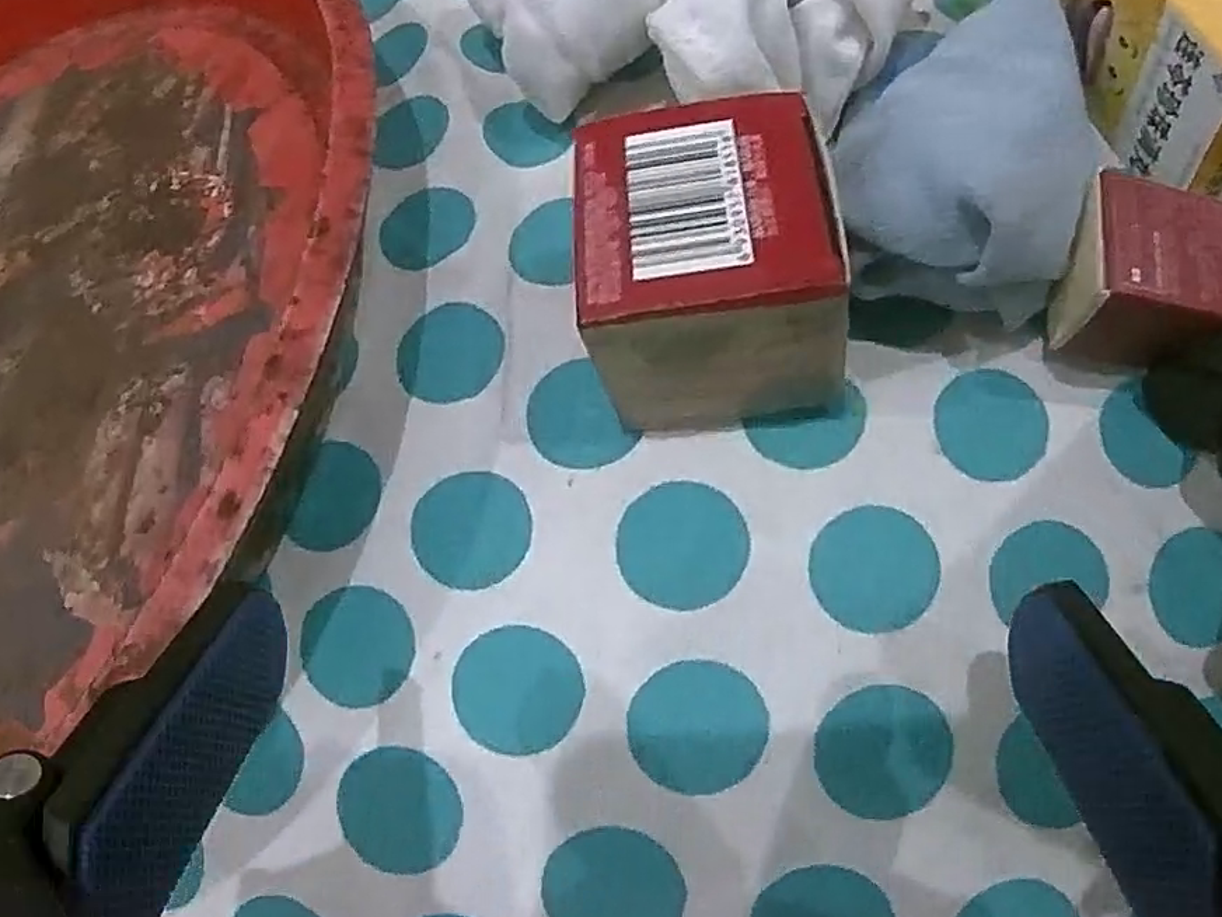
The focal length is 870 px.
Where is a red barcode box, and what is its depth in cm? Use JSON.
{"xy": [708, 239], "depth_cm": 13.9}
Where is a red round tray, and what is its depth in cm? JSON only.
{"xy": [7, 345], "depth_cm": 20.1}
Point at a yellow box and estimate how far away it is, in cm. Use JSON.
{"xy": [1198, 68], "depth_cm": 15.3}
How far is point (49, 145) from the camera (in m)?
0.24
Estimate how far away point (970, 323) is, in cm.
17.6
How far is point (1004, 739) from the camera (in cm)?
13.3
